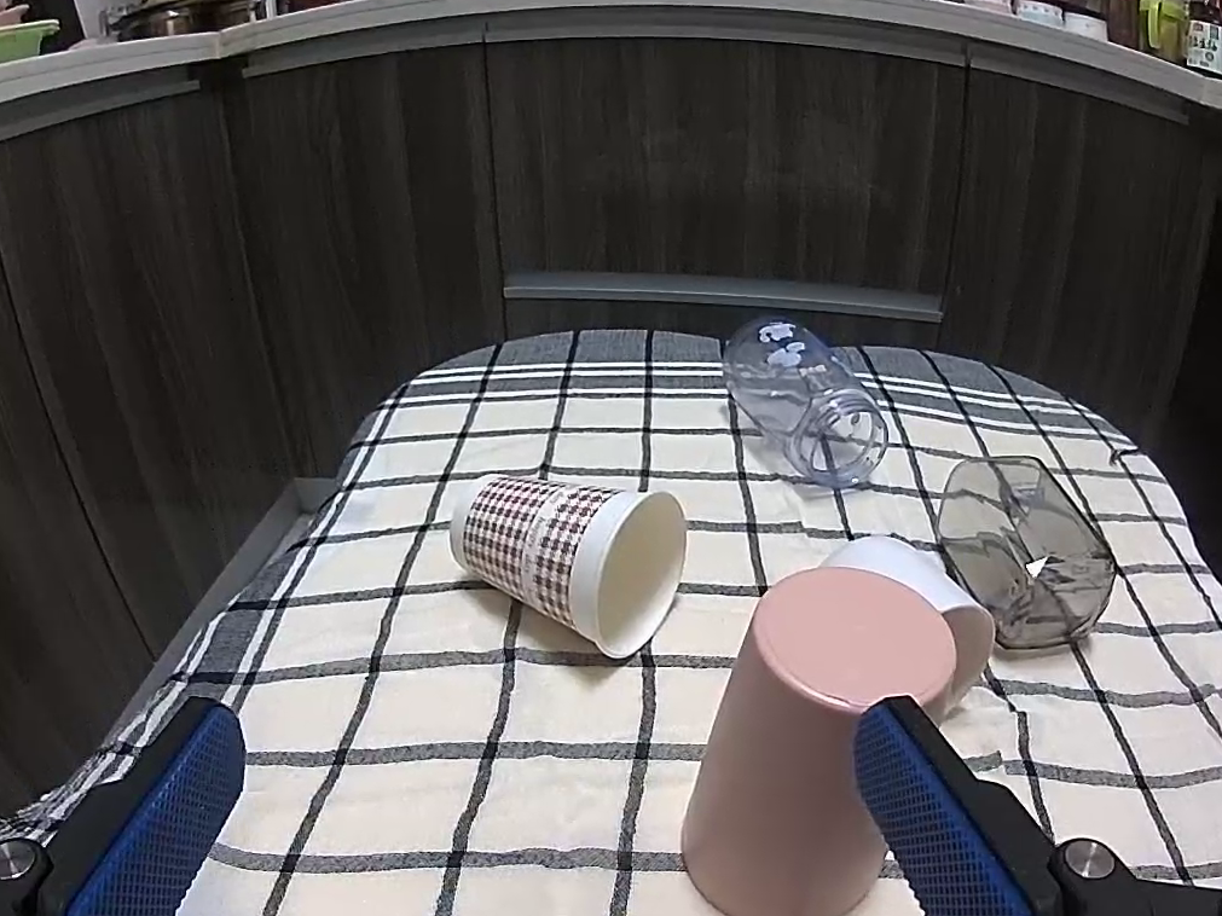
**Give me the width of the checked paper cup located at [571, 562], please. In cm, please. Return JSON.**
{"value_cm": 6.0}

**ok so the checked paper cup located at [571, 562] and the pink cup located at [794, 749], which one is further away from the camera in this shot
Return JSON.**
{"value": "checked paper cup"}

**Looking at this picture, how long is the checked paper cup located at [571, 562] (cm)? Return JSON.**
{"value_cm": 10.6}

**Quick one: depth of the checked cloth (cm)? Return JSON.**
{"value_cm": 24.9}

